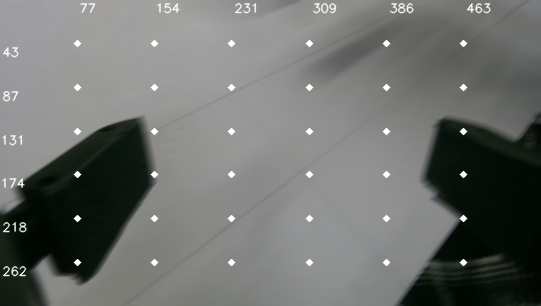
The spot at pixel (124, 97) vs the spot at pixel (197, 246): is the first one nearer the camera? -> No
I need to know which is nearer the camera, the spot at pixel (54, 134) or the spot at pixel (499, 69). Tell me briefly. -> The closer one is the spot at pixel (54, 134).
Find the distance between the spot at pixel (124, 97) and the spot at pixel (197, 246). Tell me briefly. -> Close to 13.5 cm.
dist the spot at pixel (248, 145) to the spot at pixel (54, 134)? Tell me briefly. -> About 13.9 cm apart.
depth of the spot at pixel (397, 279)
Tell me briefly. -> 18.7 cm, roughly.
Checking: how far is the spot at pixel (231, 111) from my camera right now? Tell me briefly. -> 23.4 cm.
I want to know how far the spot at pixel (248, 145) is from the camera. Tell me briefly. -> Close to 22.0 cm.
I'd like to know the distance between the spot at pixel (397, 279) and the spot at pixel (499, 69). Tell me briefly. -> Straight line: 30.9 cm.
